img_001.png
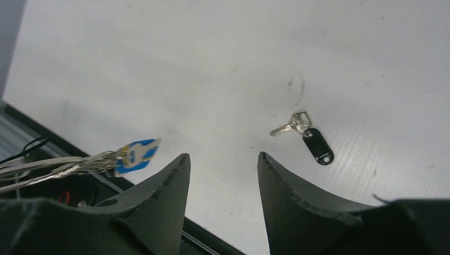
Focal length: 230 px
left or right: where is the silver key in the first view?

Right

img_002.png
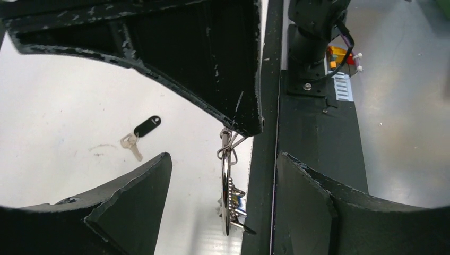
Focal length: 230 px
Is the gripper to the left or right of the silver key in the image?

Right

